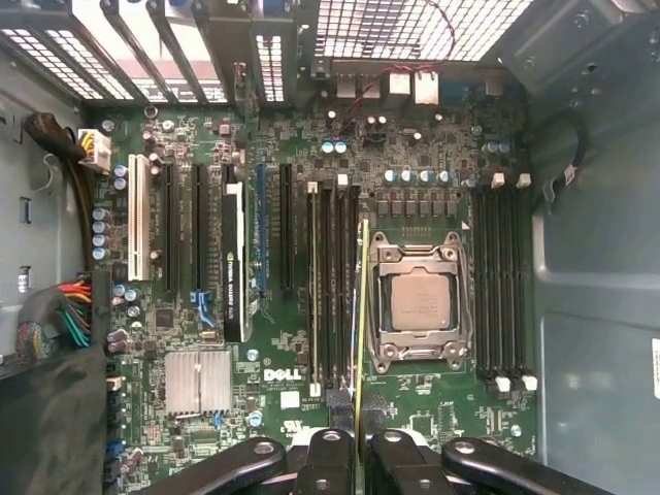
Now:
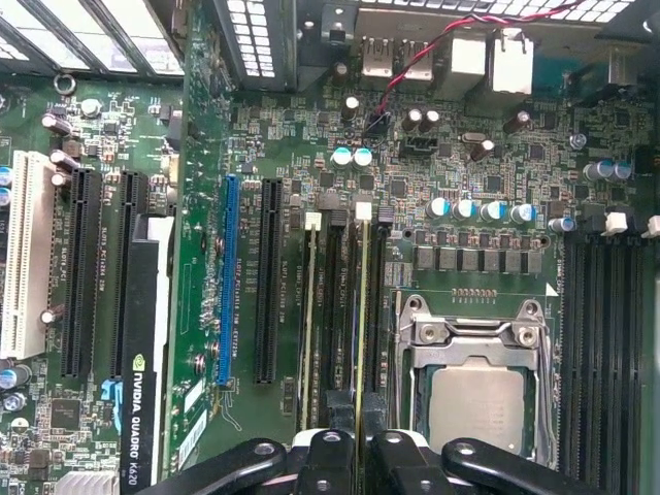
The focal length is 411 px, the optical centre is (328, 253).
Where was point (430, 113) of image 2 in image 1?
[380, 118]
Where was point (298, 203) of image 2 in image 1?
[302, 179]
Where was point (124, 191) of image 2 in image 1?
[194, 176]
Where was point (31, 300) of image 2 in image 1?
[144, 245]
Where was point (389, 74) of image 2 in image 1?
[353, 96]
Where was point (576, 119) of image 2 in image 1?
[475, 116]
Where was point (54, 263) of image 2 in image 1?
[151, 224]
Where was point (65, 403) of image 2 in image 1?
[163, 311]
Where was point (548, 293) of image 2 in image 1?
[463, 227]
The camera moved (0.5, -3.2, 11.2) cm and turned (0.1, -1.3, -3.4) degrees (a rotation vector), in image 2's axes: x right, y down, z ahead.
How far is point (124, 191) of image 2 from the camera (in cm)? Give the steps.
Match in image 1: (194, 176)
Lens distortion: small
With the camera's turn undone = (194, 176) rotated by (-0.1, 1.3, 3.4) degrees = (209, 170)
Disparity in x = 209 - 124 = 85 px
Pixels from centre = 209 - 328 = -119 px
Depth = (focal length * move right - pixels from centre * move ahead) / disparity = (411 * 0.5 - (-119) * 11.2) / 85 = (205.5 - (-1332.8)) / 85 = 1538.3 / 85 = 18.1 cm
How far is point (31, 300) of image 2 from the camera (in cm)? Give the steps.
Match in image 1: (144, 245)
Lens distortion: small
With the camera's turn undone = (144, 245) rotated by (-0.1, 1.3, 3.4) degrees = (156, 235)
Disparity in x = 156 - 31 = 125 px
Pixels from centre = 156 - 328 = -172 px
Depth = (focal length * move right - pixels from centre * move ahead) / disparity = (411 * 0.5 - (-172) * 11.2) / 125 = (205.5 - (-1926.4)) / 125 = 2131.9 / 125 = 17.1 cm
